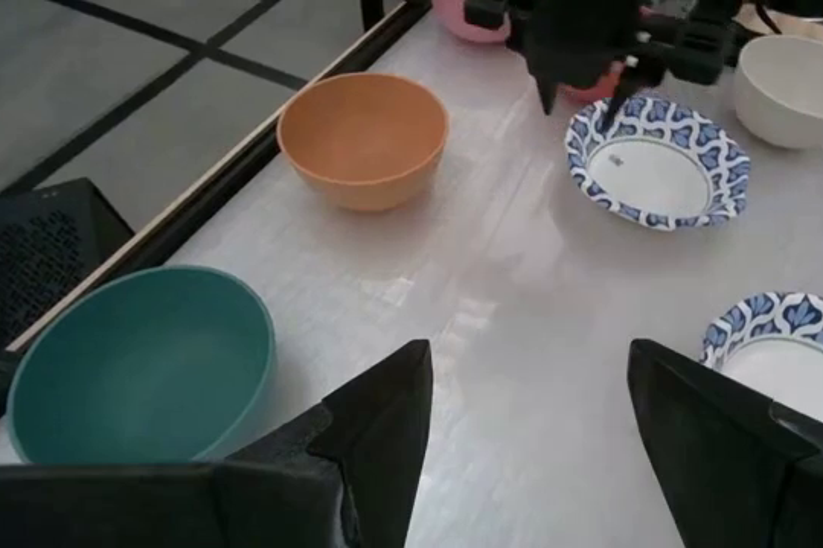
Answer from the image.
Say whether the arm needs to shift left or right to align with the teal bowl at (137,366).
Left.
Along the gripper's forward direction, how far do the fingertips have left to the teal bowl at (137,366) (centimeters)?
21.5 centimeters ahead.
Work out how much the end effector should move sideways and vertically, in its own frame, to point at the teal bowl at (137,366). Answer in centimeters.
You'd move 26.3 centimeters to the left and 12.6 centimeters down.
